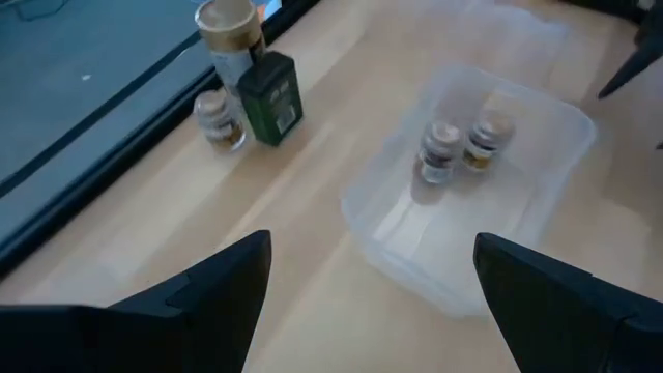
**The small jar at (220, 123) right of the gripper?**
Nope.

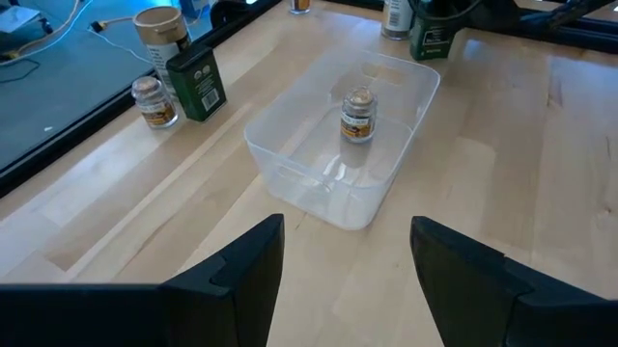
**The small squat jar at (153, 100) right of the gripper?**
Nope.

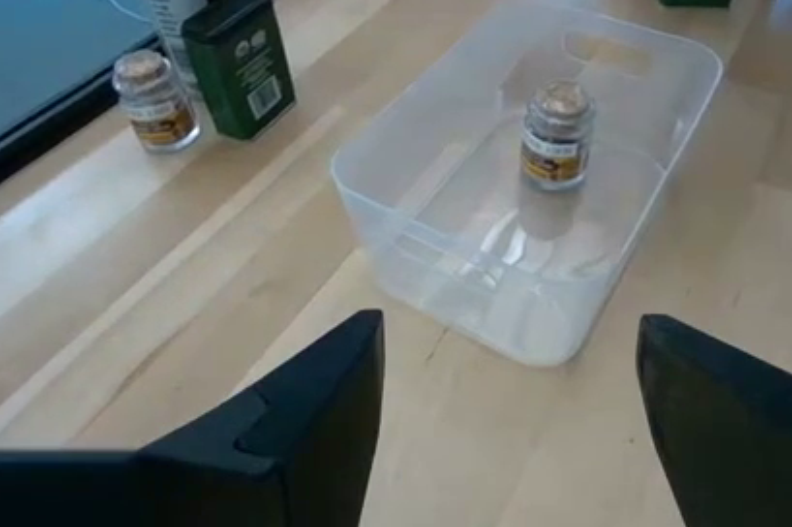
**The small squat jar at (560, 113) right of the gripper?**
Yep.

